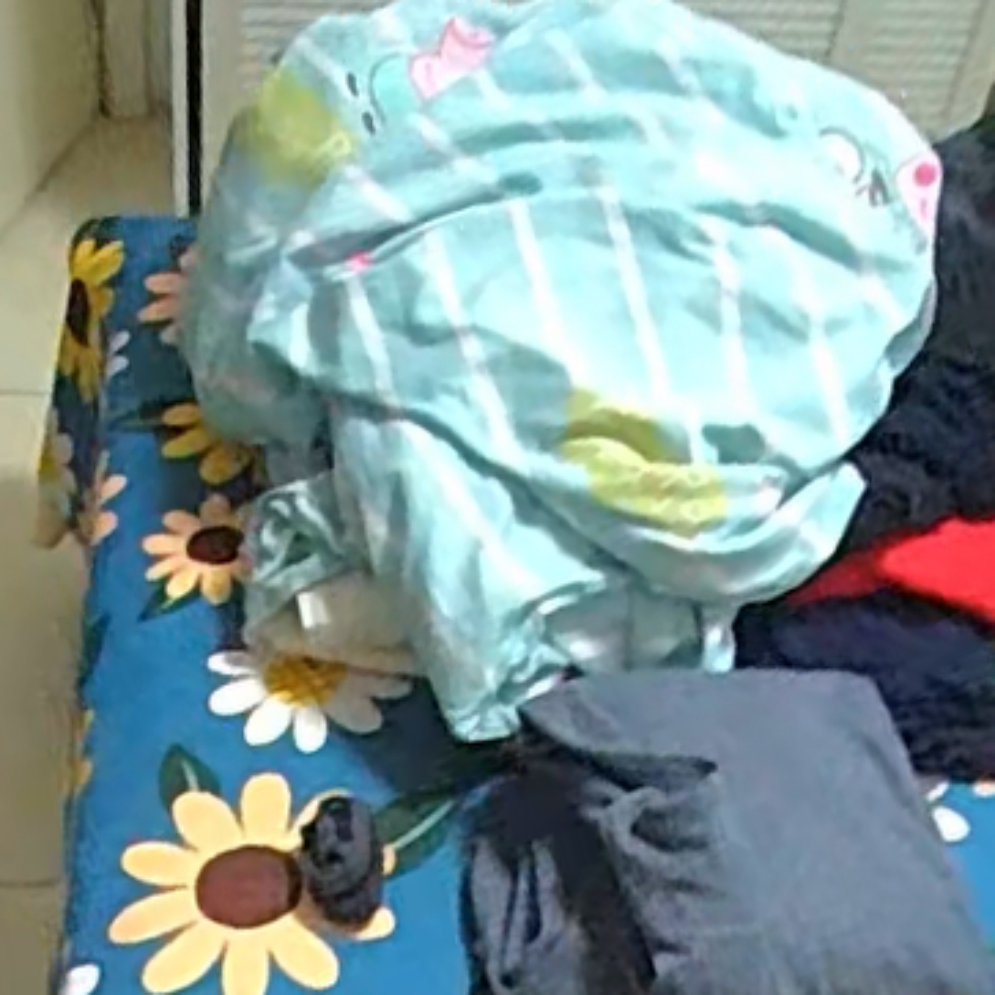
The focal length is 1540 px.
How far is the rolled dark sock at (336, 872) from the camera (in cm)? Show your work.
Opposite edges: (346, 794), (346, 932)
True span ≈ 8.1 cm
Apparent span = 932 - 794 = 138 px
Distance = focal length × true span / apparent span = 1540 × 8.1 / 138 = 90.4 cm
